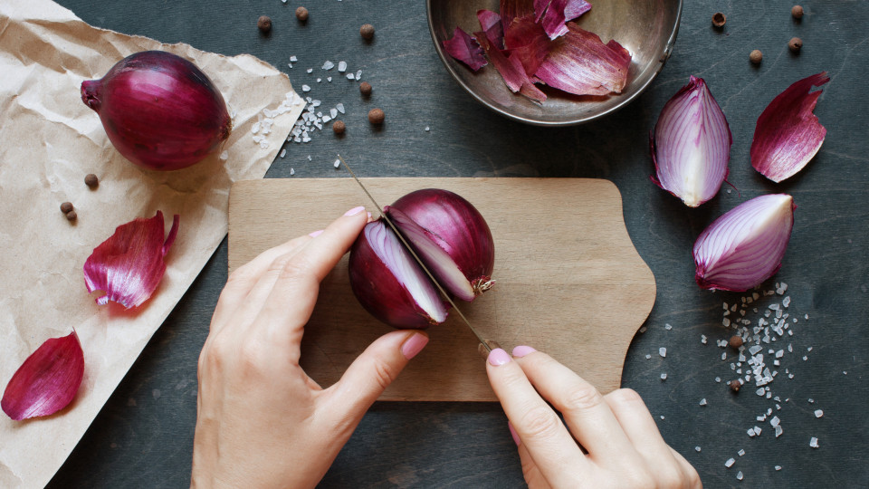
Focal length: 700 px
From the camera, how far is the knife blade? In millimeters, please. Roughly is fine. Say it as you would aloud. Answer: three hundred twenty-six millimetres
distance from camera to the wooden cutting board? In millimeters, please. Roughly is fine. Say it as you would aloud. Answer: three hundred sixty-six millimetres
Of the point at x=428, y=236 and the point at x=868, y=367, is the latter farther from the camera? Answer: yes
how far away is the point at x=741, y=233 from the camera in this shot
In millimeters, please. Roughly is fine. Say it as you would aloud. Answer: three hundred fifty-eight millimetres
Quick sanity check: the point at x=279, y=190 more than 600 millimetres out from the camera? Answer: no
